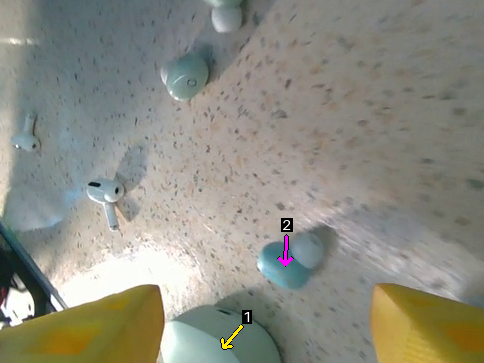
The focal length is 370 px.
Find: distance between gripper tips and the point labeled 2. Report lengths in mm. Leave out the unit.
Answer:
44
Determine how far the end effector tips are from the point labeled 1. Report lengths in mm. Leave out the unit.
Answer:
69
